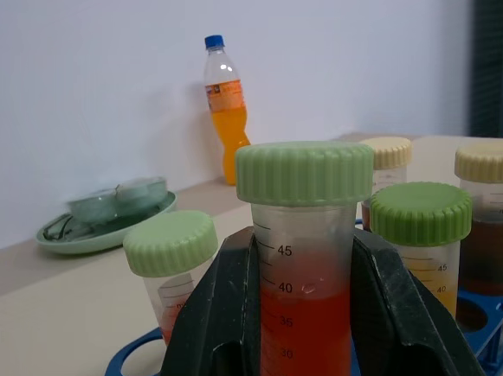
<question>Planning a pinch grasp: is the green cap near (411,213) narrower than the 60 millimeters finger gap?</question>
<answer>yes</answer>
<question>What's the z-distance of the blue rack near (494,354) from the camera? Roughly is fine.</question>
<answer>The camera is 18 centimeters from the blue rack near (494,354).</answer>
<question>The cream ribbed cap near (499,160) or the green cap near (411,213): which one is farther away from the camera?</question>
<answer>The cream ribbed cap.</answer>
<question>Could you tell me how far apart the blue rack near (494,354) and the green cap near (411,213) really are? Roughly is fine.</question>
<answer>Straight line: 12 centimeters.</answer>
